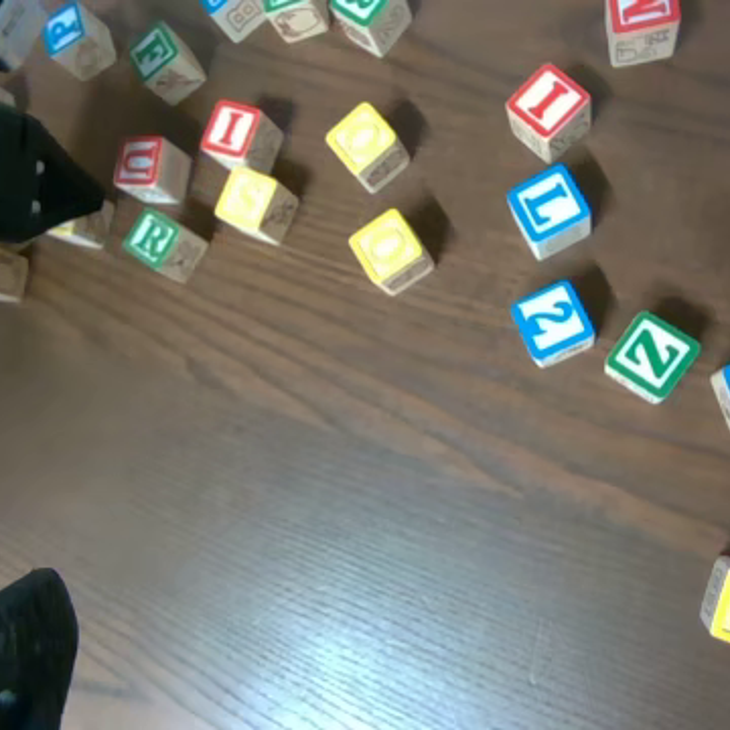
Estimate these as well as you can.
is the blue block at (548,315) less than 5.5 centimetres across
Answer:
yes
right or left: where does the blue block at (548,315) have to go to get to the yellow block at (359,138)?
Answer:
left
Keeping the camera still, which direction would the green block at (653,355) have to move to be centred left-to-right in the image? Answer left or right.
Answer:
left
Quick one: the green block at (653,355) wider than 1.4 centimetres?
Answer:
yes
